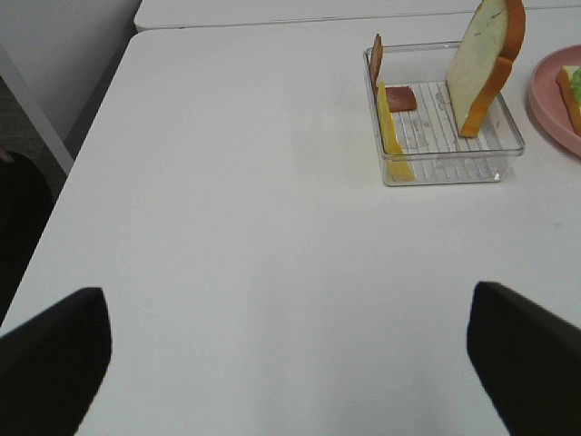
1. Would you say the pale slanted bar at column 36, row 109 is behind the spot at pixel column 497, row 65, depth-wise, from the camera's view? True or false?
true
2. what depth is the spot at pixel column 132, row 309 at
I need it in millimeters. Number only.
389
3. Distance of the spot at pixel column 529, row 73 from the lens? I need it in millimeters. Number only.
575
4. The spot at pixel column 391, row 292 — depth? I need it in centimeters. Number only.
38.4
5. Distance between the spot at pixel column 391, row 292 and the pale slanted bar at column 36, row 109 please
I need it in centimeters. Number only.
50.1
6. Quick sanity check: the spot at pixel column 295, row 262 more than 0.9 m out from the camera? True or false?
false
